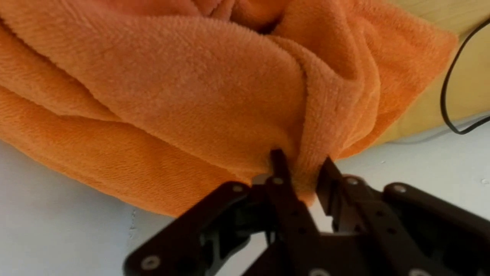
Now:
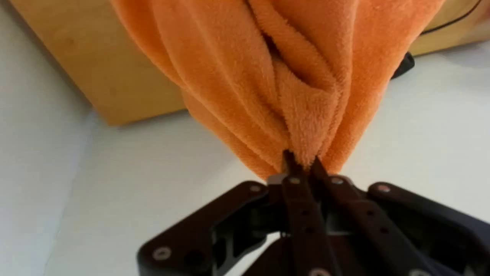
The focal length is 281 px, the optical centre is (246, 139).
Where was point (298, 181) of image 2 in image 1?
on the gripper
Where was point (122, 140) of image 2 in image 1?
hidden
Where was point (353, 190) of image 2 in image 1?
on the gripper
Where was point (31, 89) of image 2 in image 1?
[36, 191]
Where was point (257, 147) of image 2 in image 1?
moved
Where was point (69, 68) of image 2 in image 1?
hidden
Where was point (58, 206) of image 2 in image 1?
out of view
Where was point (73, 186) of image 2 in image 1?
out of view
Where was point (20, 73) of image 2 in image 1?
[16, 170]
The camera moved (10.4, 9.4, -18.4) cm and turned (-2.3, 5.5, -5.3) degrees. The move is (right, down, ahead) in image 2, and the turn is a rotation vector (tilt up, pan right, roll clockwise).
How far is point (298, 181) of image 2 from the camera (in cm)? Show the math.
Same point in image 1: it moves with the camera, so can't triangulate
Depth: about 12.6 cm
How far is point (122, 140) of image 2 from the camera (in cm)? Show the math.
Same point in image 1: hidden, so can't triangulate
Depth: about 52.6 cm
